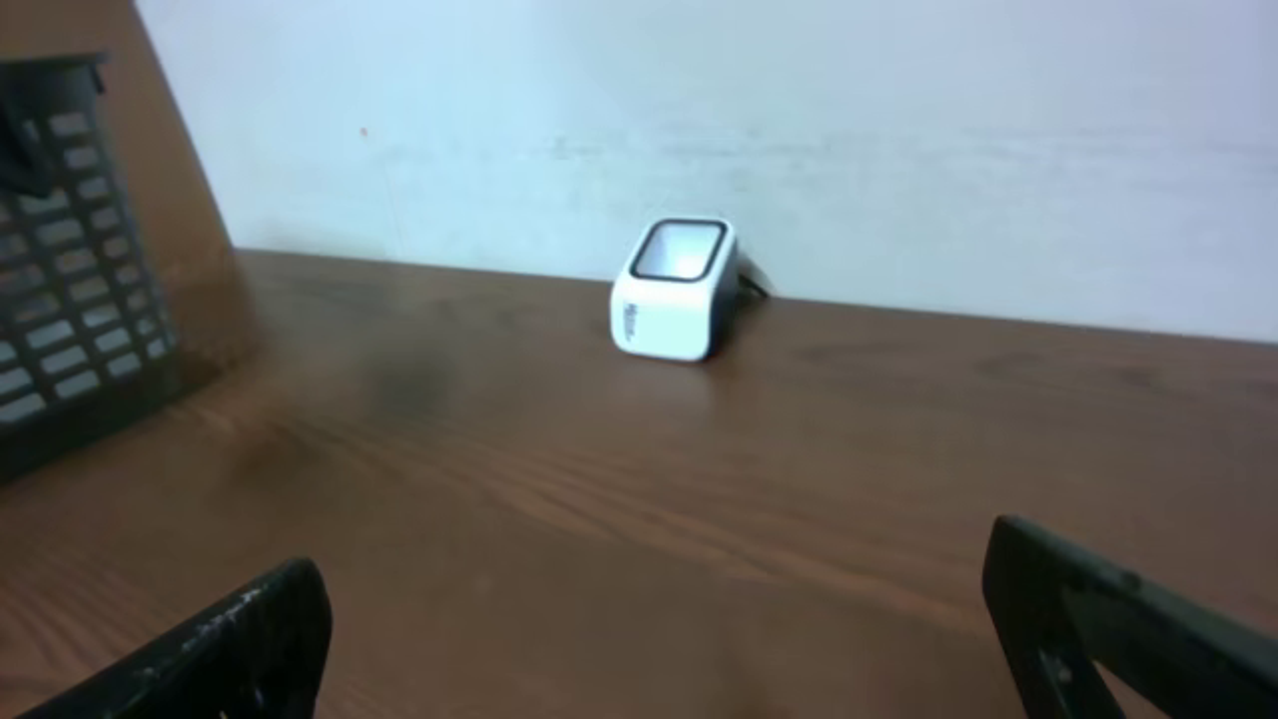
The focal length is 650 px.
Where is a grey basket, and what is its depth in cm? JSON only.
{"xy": [86, 326], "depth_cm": 48.9}
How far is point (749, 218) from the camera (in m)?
0.615
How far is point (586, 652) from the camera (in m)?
0.308
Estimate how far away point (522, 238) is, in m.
0.746
